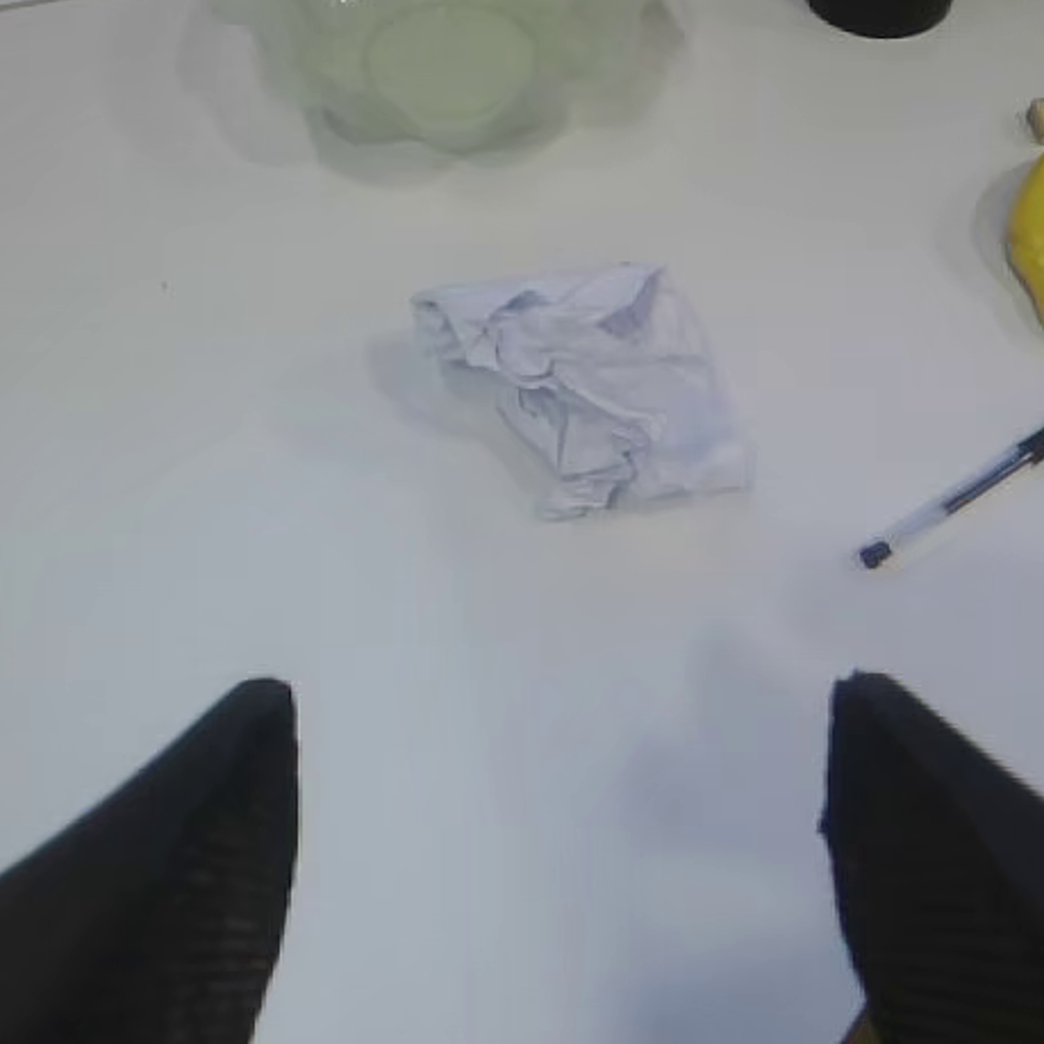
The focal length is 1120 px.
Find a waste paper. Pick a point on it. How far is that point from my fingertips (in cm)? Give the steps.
Where the fingertips would meet: at (561, 754), depth ≈ 12.0 cm
Waste paper: at (583, 385), depth ≈ 40.0 cm
Ahead = object depth - fingertip depth = 40.0 - 12.0 = 28.0 cm
Right of the fingertips ≈ 1.3 cm
Down from the fingertips ≈ -5.8 cm
Straight-line distance = sqrt(ahead^2 + right^2 + down^2) = sqrt(28.0^2 + 1.3^2 + (-5.8)^2) = 28.6 cm
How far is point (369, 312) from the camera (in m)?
0.49
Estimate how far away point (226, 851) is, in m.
0.10
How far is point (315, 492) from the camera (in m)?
0.45
